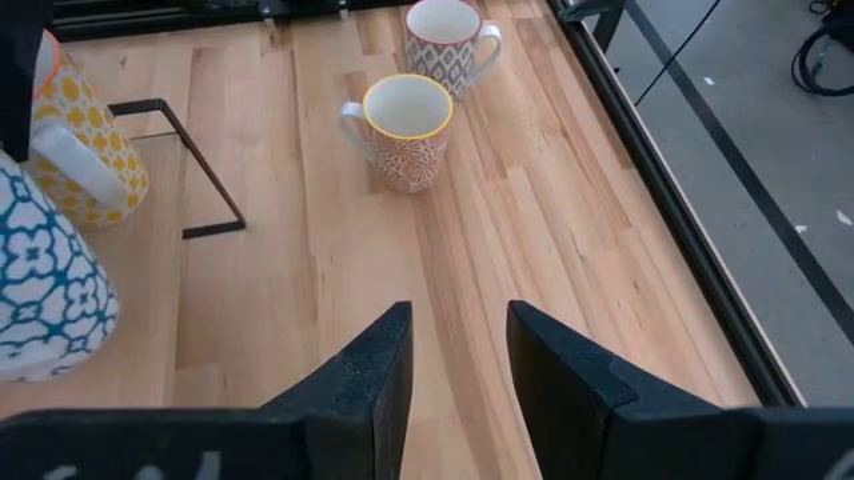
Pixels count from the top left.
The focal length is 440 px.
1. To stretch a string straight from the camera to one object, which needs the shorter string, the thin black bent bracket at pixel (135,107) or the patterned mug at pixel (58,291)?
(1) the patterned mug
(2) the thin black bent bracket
(1)
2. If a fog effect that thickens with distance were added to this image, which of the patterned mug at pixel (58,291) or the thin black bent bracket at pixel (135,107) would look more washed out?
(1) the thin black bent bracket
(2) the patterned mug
(1)
